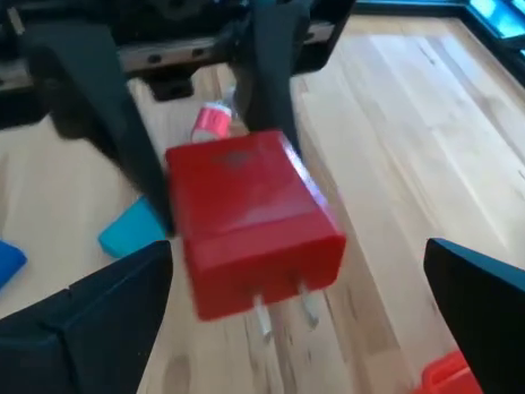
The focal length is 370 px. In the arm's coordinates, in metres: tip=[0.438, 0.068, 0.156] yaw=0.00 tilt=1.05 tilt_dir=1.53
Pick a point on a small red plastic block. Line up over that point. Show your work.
Small red plastic block: pixel (263, 239)
Where the gripper would land: (308, 252)
Gap right in the image ≈ -0.014 m
Gap up in the image ≈ -0.004 m
Image right, in the arm's axes = (cos(yaw), sin(yaw)) = (cos(0.00), sin(0.00)) = (1.000, 0.000)
Image up, in the arm's axes = (-sin(yaw), cos(yaw)) = (0.000, 1.000)
Move = gap right * image right + gap up * image up = -0.014 * (1.000, 0.000) + (-0.004) * (0.000, 1.000) = (-0.014, -0.004) m
Goal = tip + move = (0.438, 0.068) + (-0.014, -0.004) = (0.424, 0.064) m
Length of the move = sqrt((-0.014)^2 + (-0.004)^2) = 0.015 m
Lined up already (within 0.02 m)? 0.015 < 0.02, so yes
